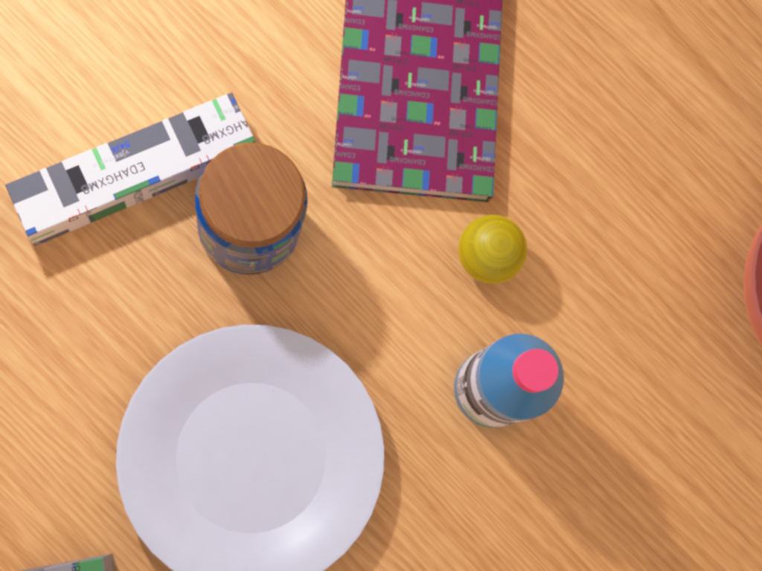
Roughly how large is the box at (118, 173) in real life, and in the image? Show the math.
True size ≈ 19.3 cm
Edge pixels: (18, 216), (245, 121)
Apparent size = √((245 − 18)² + (216 − 121)²) = 246 px
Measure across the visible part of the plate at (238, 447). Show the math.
True size ≈ 20.7 cm
Edge pixels: (117, 447), (383, 447)
Apparent size = 383 − 117 = 266 px
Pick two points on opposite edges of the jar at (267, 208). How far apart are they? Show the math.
True size ≈ 8.3 cm
Edge pixels: (196, 208), (306, 208)
Apparent size = 306 − 196 = 110 px
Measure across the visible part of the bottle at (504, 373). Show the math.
True size ≈ 6.1 cm
Edge pixels: (490, 345), (527, 419)
Apparent size = √((527 − 490)² + (419 − 345)²) = 83 px
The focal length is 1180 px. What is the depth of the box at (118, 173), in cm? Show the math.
Distance from the camera = focal length × true size / apparent size = 1180 × 19.3 / 246 = 92.6 cm
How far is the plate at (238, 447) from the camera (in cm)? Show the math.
Distance from the camera = focal length × true size / apparent size = 1180 × 20.7 / 266 = 91.8 cm
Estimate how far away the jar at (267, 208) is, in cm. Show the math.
Distance from the camera = focal length × true size / apparent size = 1180 × 8.3 / 110 = 89.0 cm
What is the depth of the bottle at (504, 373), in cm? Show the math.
Distance from the camera = focal length × true size / apparent size = 1180 × 6.1 / 83 = 86.7 cm
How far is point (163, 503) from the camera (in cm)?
91.6
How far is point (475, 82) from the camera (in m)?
1.003
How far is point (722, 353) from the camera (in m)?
1.010
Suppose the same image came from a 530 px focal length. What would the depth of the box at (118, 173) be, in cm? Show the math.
Distance from the camera = focal length × true size / apparent size = 530 × 19.3 / 246 = 41.6 cm
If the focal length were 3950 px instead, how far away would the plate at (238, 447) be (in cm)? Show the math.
Distance from the camera = focal length × true size / apparent size = 3950 × 20.7 / 266 = 307.4 cm
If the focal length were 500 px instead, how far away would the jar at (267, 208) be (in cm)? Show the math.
Distance from the camera = focal length × true size / apparent size = 500 × 8.3 / 110 = 37.7 cm
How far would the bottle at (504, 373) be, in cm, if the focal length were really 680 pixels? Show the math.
Distance from the camera = focal length × true size / apparent size = 680 × 6.1 / 83 = 50.0 cm
